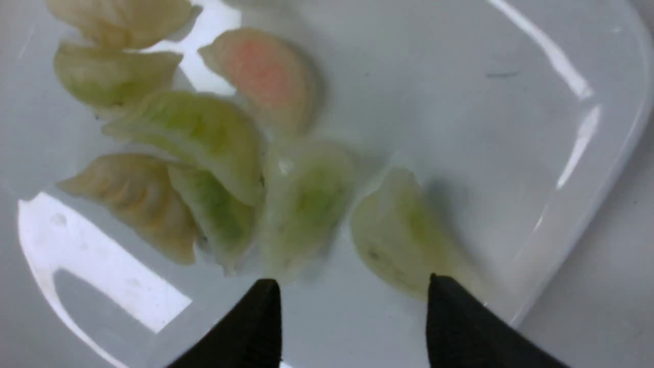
Which one is deeper in the image, the pale green dumpling near (x=403, y=234) or the surface at (x=21, y=185)?
surface at (x=21, y=185)
How much distance separates the camera from the surface at (x=562, y=211)? (Unit: centimeters) Round it. Just the number.
15
what depth is the plate near (x=511, y=127) at
(Unit: centimeters) Round it. Just the number.
15
